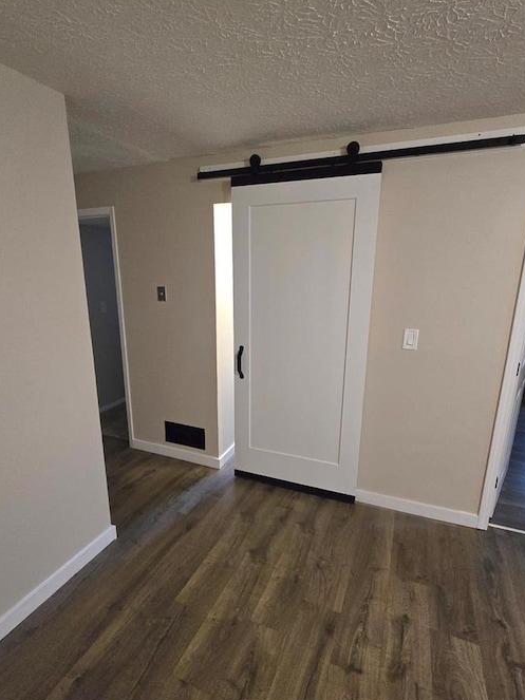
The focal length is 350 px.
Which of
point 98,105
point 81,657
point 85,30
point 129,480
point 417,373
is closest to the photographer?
point 85,30

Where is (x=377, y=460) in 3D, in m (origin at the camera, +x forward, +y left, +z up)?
(2.34, -0.76, -0.74)

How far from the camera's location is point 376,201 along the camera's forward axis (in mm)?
1981

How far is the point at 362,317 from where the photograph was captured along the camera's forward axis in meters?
2.14

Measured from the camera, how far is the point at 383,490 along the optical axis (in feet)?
7.74

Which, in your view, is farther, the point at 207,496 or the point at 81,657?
the point at 207,496

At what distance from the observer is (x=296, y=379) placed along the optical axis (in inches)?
94.2

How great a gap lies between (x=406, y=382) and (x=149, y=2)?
2069 mm

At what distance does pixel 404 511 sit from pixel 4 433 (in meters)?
2.31

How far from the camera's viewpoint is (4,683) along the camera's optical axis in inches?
50.4

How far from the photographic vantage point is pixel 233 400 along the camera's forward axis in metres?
2.77

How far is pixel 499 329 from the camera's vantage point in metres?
1.96

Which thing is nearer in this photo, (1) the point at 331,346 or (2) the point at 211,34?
(2) the point at 211,34

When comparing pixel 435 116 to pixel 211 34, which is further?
pixel 435 116

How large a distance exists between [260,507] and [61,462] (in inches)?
51.1

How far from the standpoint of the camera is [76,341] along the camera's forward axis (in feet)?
5.55

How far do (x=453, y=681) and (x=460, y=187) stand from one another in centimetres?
221

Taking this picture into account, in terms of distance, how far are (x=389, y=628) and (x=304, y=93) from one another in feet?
7.83

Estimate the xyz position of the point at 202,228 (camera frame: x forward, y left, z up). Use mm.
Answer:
(2439, 425, 844)

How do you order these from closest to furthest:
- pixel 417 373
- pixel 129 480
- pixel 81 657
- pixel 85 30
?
pixel 85 30
pixel 81 657
pixel 417 373
pixel 129 480

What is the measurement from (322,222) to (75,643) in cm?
241

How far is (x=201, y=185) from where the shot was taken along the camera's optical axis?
2394 mm

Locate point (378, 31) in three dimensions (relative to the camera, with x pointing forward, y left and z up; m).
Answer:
(1.16, -0.37, 1.03)
